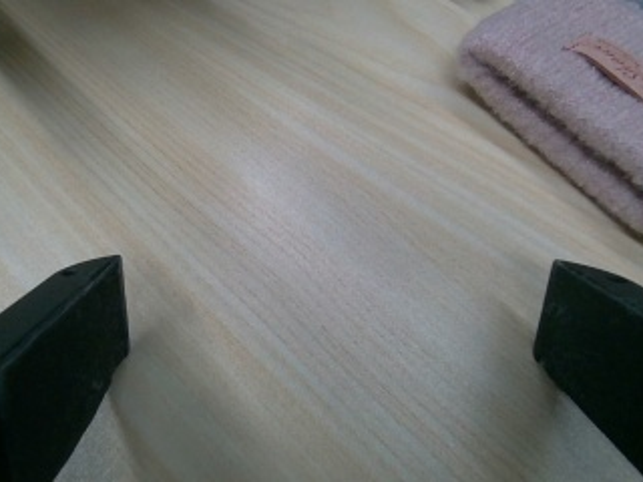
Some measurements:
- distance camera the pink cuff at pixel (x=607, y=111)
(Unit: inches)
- 4.5 in
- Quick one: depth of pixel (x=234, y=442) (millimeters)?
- 88 mm
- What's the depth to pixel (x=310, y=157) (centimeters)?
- 12.3 cm
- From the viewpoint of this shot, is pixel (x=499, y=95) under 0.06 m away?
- no
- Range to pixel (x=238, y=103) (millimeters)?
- 130 mm
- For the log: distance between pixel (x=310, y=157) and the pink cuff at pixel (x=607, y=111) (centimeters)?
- 7.5 cm
